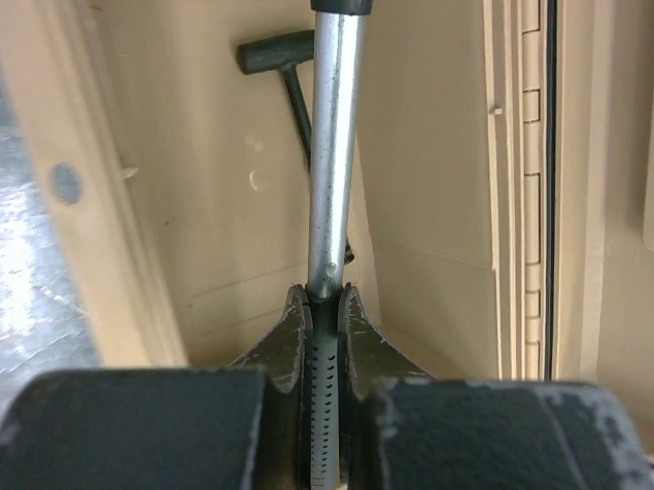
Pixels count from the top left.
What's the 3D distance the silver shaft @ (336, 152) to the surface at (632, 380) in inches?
The surface at (632, 380) lies at a distance from the silver shaft @ (336, 152) of about 11.0 inches.
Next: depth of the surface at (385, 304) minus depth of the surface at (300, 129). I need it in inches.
The depth of the surface at (385, 304) exceeds that of the surface at (300, 129) by 2.5 inches.
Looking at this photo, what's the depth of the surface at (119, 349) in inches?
The photo places the surface at (119, 349) at a depth of 6.4 inches.
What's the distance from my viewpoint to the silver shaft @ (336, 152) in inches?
The estimated depth of the silver shaft @ (336, 152) from the camera is 4.2 inches.
